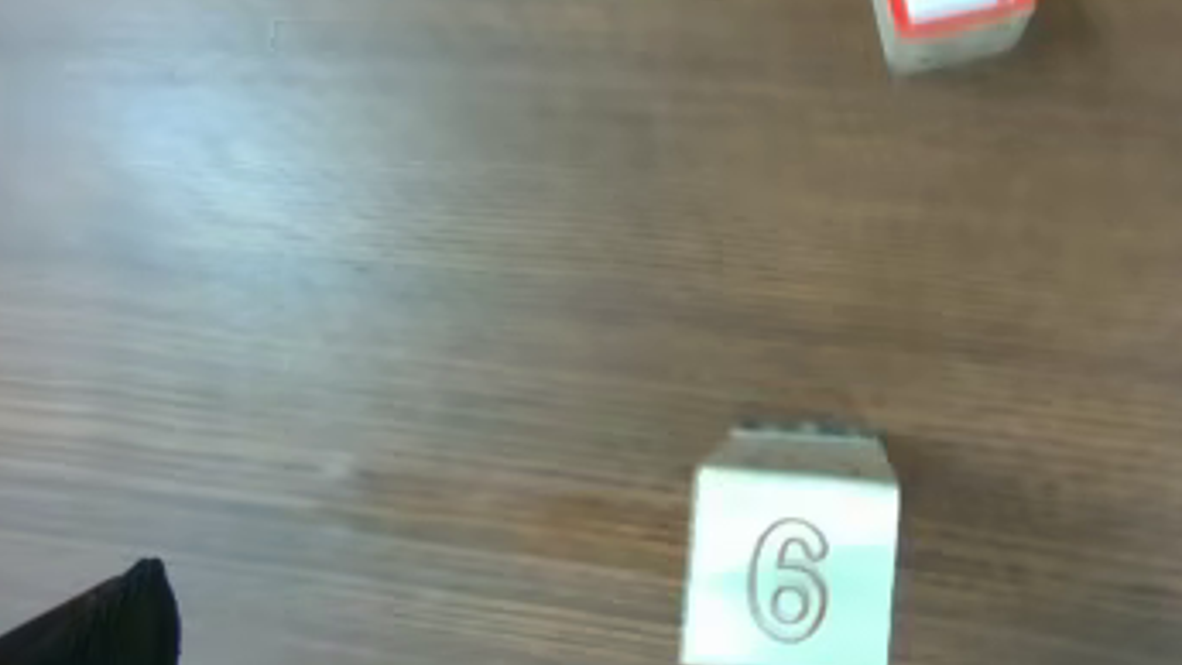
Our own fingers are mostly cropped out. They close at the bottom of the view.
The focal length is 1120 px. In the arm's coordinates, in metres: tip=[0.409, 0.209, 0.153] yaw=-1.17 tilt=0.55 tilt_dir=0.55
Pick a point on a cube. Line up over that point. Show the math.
Cube: pixel (796, 488)
Spot straight below the gripper: (758, 516)
Offset right in the picture ≈ 0.005 m
Offset up in the picture ≈ 0.004 m
Picture right, in the arm's axes = (cos(yaw), sin(yaw)) = (cos(-1.17), sin(-1.17)) = (0.390, -0.921)
Picture up, in the arm's axes = (-sin(yaw), cos(yaw)) = (0.921, 0.390)
Move = offset right × picture right + offset up × picture up = 0.005 × (0.390, -0.921) + 0.004 × (0.921, 0.390) = (0.006, -0.003) m
Goal = tip + move = (0.409, 0.209) + (0.006, -0.003) = (0.415, 0.206) m
Distance to move = √(0.006² + (-0.003)²) = 0.007 m
Lined up already (within 0.02 m)? 0.007 < 0.02, so yes
